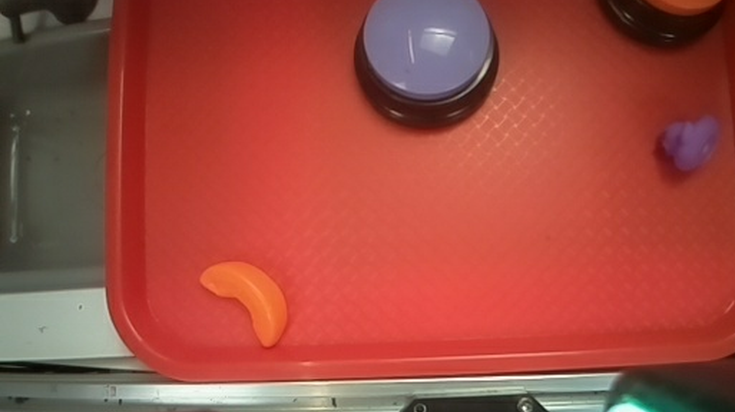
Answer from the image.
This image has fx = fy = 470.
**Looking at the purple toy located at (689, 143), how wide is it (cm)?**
Somewhere near 3.6 centimeters.

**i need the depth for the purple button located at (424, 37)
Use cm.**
About 27.4 centimeters from the camera.

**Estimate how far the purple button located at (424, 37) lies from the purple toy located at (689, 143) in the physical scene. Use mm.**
Roughly 178 millimeters in a straight line.

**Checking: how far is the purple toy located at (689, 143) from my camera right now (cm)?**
It's 29.3 centimeters away.

